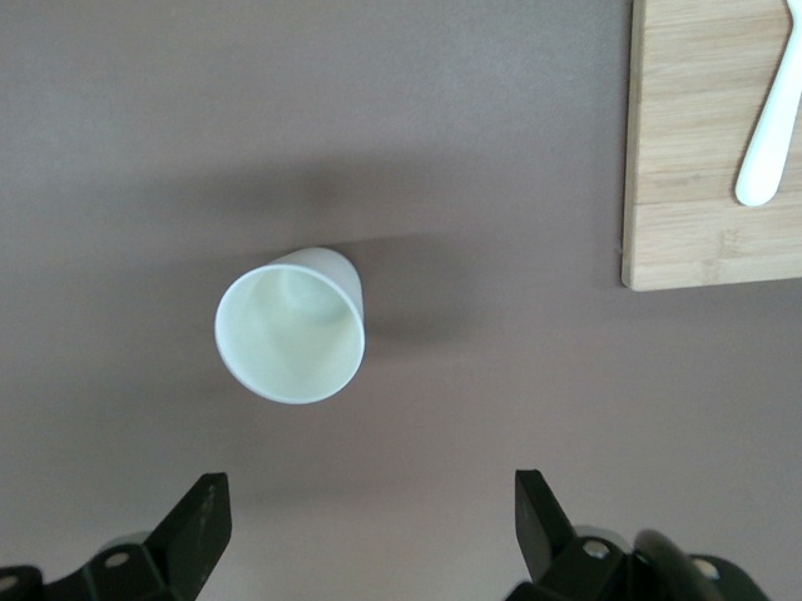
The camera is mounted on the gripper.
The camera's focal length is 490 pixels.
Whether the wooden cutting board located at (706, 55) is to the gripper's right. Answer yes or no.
yes
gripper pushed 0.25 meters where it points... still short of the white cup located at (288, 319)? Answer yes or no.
no
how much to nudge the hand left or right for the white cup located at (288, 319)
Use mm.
61 millimeters to the left
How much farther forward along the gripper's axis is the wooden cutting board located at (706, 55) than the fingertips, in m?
0.114 meters
